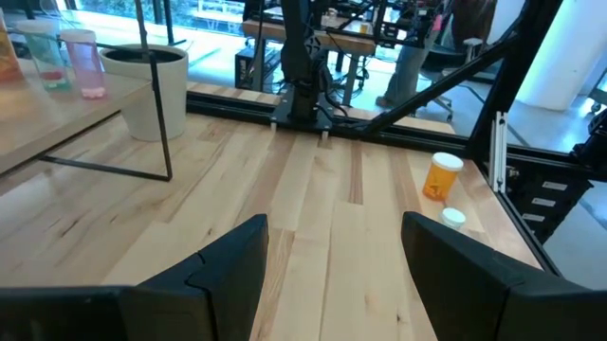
Prompt: With x increasing rightward in the image, would sorting the list [the small pink bottle near [79, 38], the white cap near [448, 161]] by ascending x leave it unchanged?
Response: Yes.

Prompt: On which side should I place a label so it sits over the white cap near [448, 161], left or right?
Response: Right.

Prompt: Measuring x from the photo's centre, increasing to the left, is the small pink bottle near [79, 38]'s horizontal error positive or negative?
Response: Positive.

